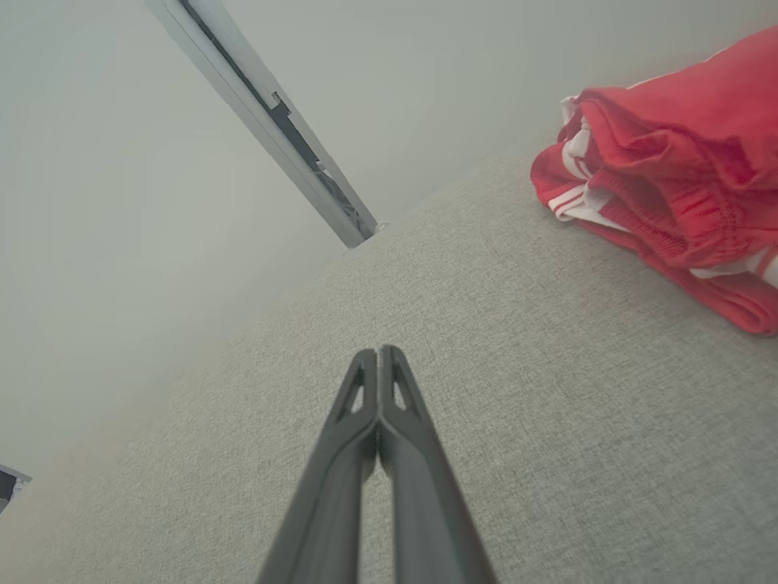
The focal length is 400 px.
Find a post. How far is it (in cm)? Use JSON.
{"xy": [268, 121], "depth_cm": 58.4}
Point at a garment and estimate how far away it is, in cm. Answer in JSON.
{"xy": [731, 163], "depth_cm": 13.8}
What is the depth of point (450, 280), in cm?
27.5
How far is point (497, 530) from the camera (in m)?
0.154
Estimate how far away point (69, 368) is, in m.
0.764
